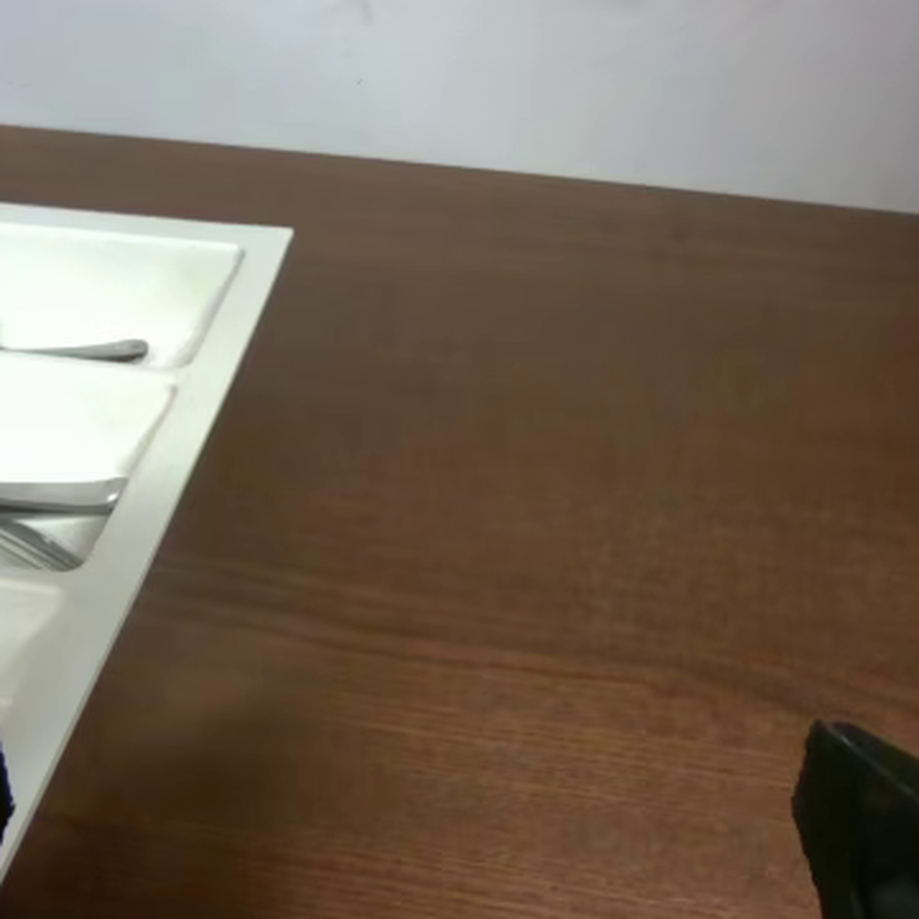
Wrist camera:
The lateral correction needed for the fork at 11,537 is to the left.
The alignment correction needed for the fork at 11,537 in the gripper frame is 14.2 cm left and 8.2 cm down.
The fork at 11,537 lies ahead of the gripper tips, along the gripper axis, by 19.1 cm.
